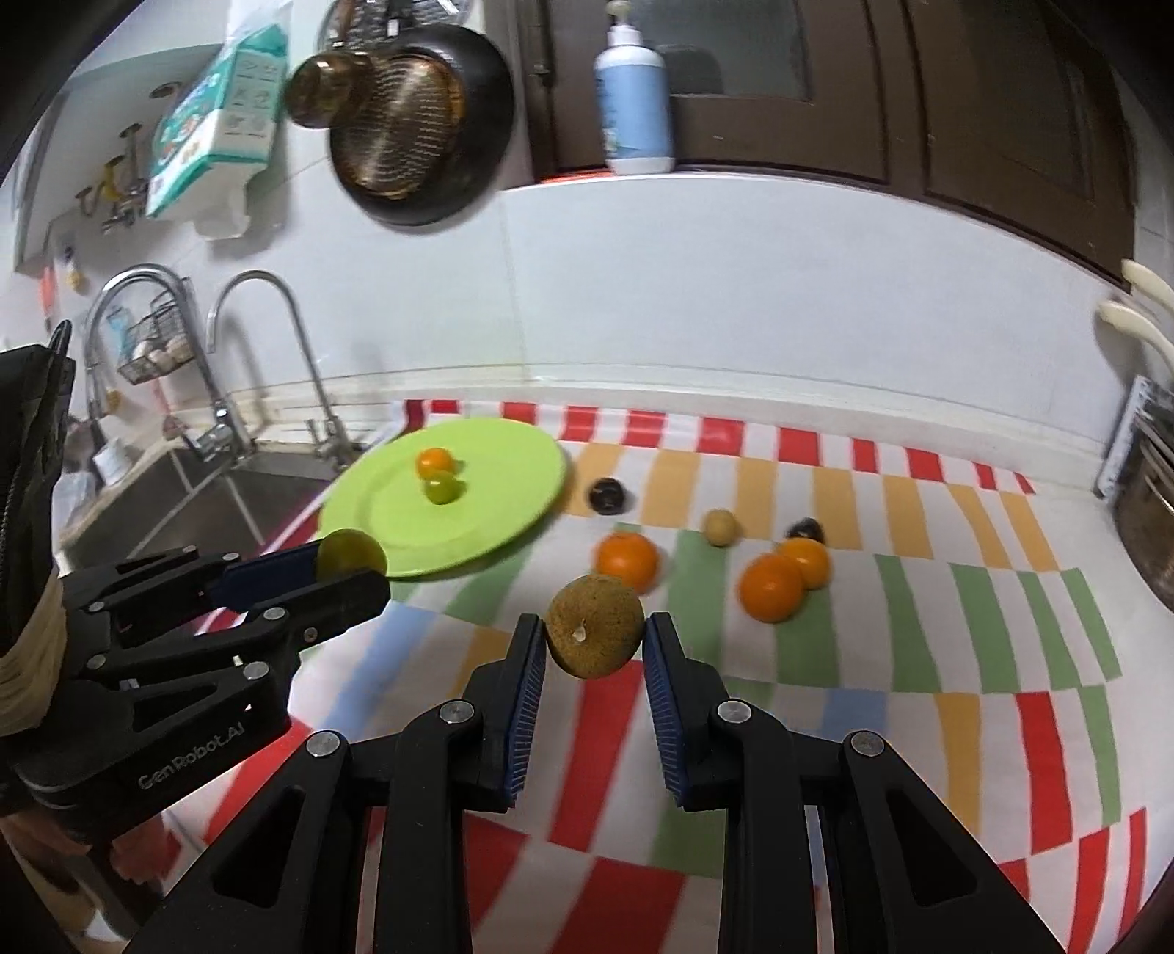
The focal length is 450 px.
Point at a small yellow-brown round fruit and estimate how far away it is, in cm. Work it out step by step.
Pixel: (596, 614)
Endpoints: (587, 575), (604, 676)
Size in the image = sqrt((604 - 587)**2 + (676 - 575)**2) = 102 px
Physical size ~ 2.6 cm
Depth = focal length * physical size / size in the image = 450 * 2.6 / 102 = 11.5 cm
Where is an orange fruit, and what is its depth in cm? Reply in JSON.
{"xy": [772, 581], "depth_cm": 23.4}
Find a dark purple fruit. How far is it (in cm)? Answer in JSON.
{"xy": [605, 494], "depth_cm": 33.0}
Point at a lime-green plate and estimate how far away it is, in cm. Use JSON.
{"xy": [511, 468], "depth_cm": 39.1}
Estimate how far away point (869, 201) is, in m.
0.258
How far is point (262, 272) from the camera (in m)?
0.306
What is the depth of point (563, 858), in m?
0.154
